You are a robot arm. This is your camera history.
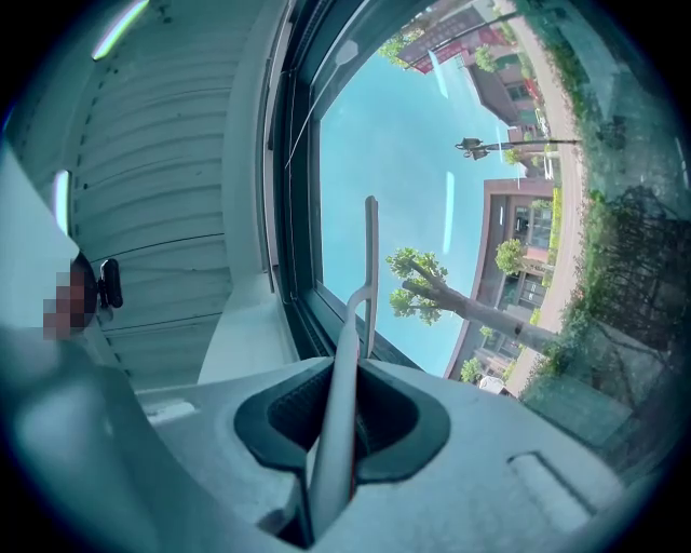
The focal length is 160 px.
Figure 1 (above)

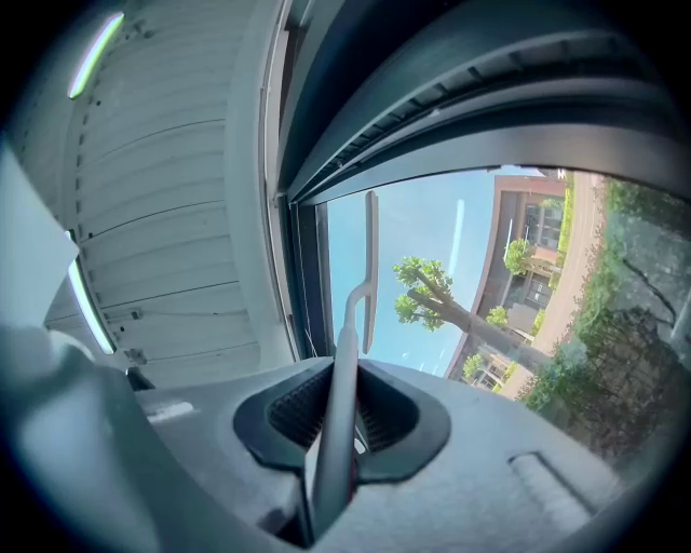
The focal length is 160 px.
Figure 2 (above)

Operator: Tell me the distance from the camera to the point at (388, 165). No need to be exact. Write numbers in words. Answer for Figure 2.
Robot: eleven centimetres
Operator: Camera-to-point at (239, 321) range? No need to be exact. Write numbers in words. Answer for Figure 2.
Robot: one hundred forty centimetres
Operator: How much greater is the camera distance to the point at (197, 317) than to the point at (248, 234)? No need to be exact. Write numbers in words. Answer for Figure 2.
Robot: eighteen centimetres
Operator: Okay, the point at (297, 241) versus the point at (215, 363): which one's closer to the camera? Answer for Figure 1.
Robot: the point at (215, 363)
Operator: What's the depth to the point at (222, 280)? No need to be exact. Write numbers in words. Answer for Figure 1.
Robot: one hundred twenty-three centimetres
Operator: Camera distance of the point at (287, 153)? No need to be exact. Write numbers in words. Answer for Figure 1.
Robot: thirty-seven centimetres
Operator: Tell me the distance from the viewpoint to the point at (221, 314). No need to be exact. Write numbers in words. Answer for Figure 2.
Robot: one hundred thirty-one centimetres
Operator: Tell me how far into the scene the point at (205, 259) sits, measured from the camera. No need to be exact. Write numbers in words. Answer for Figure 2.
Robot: one hundred twelve centimetres
